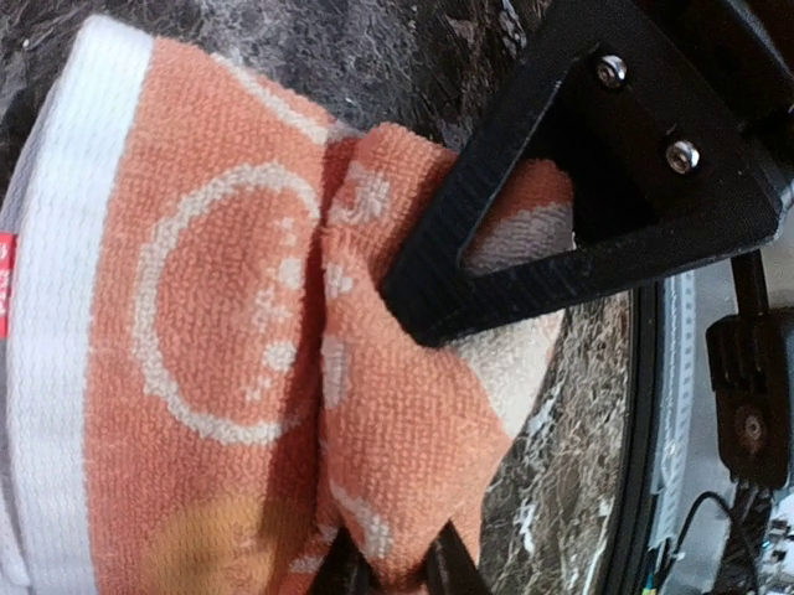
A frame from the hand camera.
the towel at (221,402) vert. offset from the tool axis, wrist cam: Up: 38 mm.
lateral move to align with the towel: Left: 34 mm.
the towel depth estimate: 75 mm.
